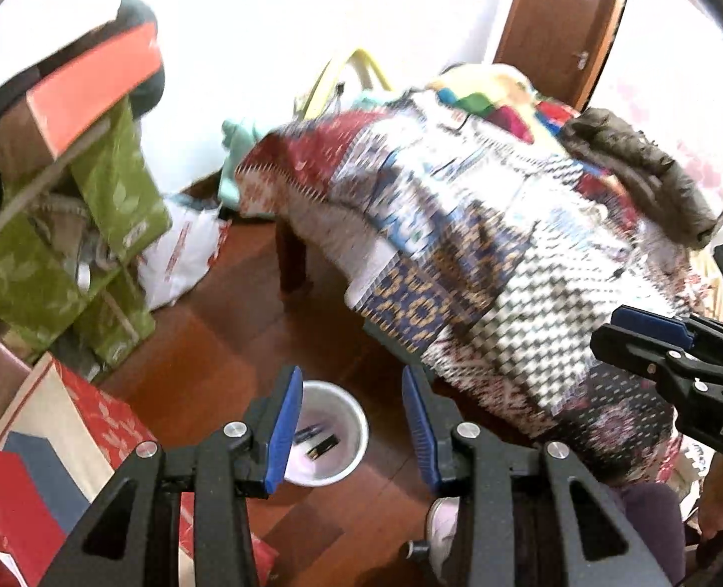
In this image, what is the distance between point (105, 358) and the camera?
0.565 metres

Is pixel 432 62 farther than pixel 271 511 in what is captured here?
Yes

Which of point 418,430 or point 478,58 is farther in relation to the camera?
point 478,58

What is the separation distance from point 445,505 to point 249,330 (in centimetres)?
65.1

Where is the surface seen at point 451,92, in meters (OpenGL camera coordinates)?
(0.273, 0.601, -0.743)

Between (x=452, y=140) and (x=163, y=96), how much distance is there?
839 millimetres

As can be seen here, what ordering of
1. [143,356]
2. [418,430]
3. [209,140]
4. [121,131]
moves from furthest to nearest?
[209,140] > [143,356] > [121,131] > [418,430]

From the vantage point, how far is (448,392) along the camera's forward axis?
0.739m

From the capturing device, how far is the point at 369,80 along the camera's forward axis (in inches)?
51.70

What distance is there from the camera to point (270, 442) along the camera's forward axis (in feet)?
0.248

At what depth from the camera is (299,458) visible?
58.8 centimetres

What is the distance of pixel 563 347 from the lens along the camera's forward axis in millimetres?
379

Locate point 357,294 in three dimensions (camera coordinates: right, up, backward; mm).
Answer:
(-6, -2, -422)

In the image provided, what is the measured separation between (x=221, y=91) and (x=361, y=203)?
807mm

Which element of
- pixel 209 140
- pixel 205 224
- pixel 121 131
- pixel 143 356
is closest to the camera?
pixel 121 131

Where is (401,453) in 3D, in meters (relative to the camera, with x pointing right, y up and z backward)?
(0.096, -0.373, -0.645)

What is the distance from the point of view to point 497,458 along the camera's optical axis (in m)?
0.064

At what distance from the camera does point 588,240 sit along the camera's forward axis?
0.448 meters

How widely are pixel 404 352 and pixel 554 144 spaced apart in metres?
0.739

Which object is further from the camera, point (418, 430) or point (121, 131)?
point (121, 131)

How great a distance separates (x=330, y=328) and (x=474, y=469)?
2.478 feet

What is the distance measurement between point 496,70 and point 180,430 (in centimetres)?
141.4

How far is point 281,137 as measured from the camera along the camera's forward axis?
1.484ft
